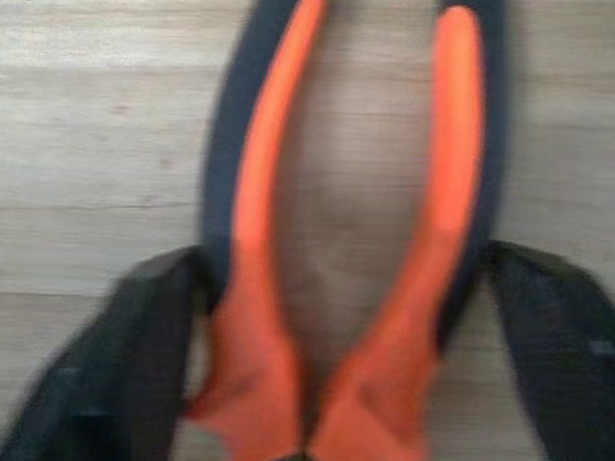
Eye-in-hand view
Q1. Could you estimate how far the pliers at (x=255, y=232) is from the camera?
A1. Around 0.097 m

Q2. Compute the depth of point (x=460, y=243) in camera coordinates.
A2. Around 0.097 m

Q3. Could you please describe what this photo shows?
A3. A hand tool with orange and black handles, which looks like a pair of pliers, lies with its handles spread apart. The dark, blurry fingers of a gripper reach in from both sides. The background is a pale, wood-grained surface.

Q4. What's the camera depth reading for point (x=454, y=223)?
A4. Around 0.097 m

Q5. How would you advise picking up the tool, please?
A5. Gently squeeze both handles together, then lift.

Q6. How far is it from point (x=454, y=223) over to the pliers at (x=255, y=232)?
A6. Around 0.037 m

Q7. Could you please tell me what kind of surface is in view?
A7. It is a light surface with a wood grain.

